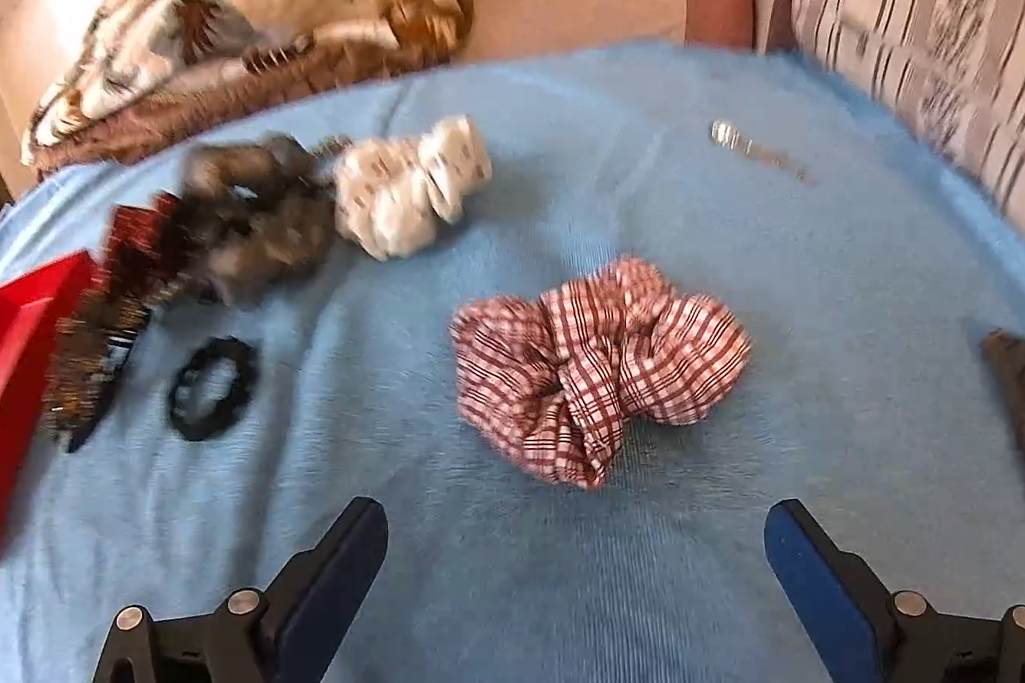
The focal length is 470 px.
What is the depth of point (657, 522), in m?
0.137
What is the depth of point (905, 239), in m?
0.230
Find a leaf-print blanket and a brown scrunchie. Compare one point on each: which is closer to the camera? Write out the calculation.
Leaf-print blanket: pixel (340, 14), depth: about 34.3 cm
Brown scrunchie: pixel (553, 374), depth: about 14.9 cm
Comparison: 14.9 < 34.3
Answer: brown scrunchie
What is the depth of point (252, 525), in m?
0.131
